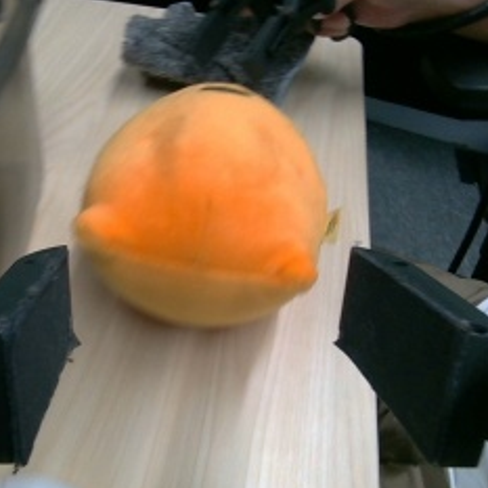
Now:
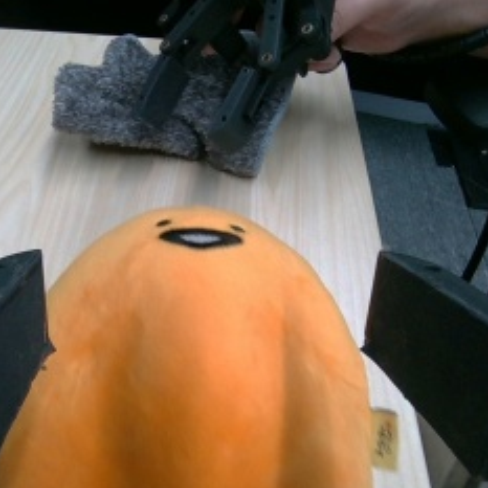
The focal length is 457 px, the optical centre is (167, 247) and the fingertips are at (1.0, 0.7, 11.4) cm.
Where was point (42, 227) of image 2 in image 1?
[104, 134]
